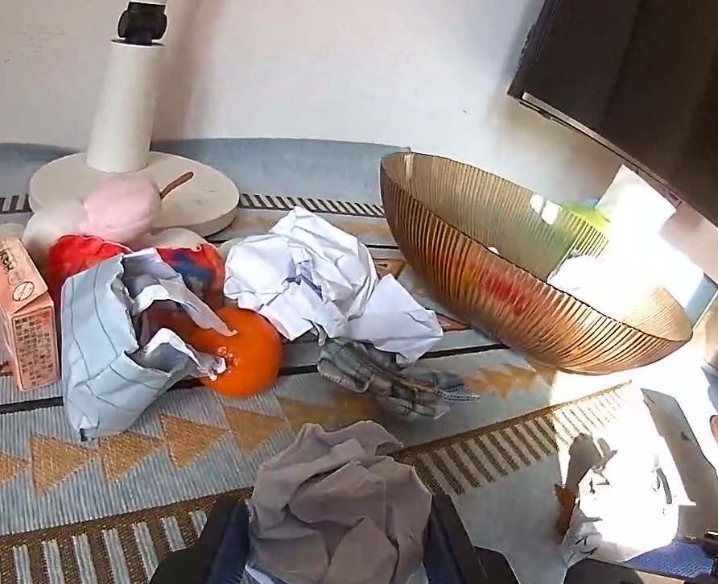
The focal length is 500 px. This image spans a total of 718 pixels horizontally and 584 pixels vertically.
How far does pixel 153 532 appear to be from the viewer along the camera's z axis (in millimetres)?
134

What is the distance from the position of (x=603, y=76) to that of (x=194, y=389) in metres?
0.573

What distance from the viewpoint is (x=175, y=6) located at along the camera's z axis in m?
0.347

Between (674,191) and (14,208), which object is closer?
(14,208)

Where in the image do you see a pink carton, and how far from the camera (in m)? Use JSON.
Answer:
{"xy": [22, 311], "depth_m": 0.146}

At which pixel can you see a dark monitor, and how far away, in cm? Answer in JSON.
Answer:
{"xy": [650, 37], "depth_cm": 51.5}

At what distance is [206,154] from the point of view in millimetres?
433

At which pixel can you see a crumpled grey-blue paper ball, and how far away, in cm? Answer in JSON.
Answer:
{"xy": [340, 544], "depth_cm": 10.0}

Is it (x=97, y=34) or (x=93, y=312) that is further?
(x=97, y=34)

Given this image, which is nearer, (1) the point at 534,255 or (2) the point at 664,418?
(2) the point at 664,418

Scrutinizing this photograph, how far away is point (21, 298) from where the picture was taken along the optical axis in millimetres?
147

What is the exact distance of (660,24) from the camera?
1.676 feet

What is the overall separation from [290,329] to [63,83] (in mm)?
318

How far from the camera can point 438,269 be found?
0.292 metres

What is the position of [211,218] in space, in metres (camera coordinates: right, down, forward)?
(-0.093, -0.049, 0.307)

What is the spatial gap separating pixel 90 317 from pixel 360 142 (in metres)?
0.428

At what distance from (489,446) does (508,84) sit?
50.5 cm

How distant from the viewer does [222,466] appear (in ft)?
0.550

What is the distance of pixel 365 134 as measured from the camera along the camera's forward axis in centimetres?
52.3

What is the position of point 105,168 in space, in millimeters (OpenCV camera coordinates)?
(-184, -98, 326)
